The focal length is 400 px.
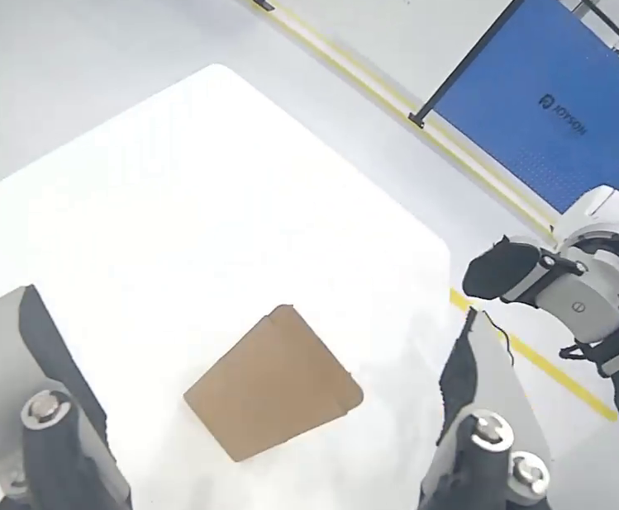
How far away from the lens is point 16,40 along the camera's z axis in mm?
1411

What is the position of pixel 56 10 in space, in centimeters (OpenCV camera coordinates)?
(-107.9, -105.9, 165.2)

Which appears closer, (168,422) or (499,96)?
(168,422)

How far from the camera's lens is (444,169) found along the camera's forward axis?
9.406 feet

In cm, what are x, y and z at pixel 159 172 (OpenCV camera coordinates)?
(-19.1, -10.5, 50.0)

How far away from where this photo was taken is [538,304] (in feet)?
1.098

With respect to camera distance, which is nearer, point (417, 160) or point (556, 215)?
point (417, 160)

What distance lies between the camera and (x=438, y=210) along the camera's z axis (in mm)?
2435

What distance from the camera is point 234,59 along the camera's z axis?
222.2cm

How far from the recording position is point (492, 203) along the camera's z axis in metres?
2.981

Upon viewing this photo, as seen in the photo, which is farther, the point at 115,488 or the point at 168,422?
the point at 168,422

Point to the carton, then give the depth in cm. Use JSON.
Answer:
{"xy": [271, 384], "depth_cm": 27.1}

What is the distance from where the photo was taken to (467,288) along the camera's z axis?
1.062 ft

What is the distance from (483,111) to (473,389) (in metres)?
3.300

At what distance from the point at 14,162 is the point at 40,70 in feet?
1.658

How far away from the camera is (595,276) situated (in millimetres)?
319

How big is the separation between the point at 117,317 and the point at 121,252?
77 millimetres

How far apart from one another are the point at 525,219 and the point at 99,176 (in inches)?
129.12
